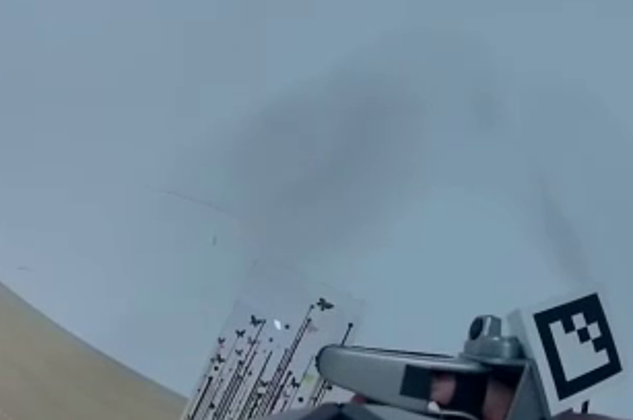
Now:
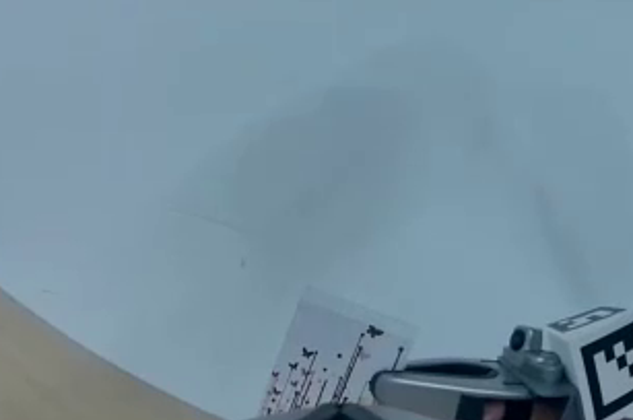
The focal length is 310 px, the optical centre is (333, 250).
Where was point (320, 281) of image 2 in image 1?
[284, 268]
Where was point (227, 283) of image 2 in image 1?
[199, 267]
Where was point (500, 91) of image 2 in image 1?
[461, 99]
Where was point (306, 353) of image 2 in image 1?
[254, 321]
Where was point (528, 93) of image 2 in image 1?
[489, 102]
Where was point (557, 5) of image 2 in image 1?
[526, 20]
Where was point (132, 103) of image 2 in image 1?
[119, 95]
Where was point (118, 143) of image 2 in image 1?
[104, 132]
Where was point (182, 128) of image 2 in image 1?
[164, 121]
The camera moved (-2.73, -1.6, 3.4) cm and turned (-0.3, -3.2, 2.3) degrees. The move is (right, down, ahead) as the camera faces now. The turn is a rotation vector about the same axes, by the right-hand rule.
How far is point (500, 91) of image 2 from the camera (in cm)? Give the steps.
Match in image 1: (461, 99)
Lens distortion: too large to triangulate
Estimated depth ≈ 40.3 cm
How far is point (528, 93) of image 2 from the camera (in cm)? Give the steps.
Match in image 1: (489, 102)
Lens distortion: too large to triangulate
Estimated depth ≈ 39.8 cm
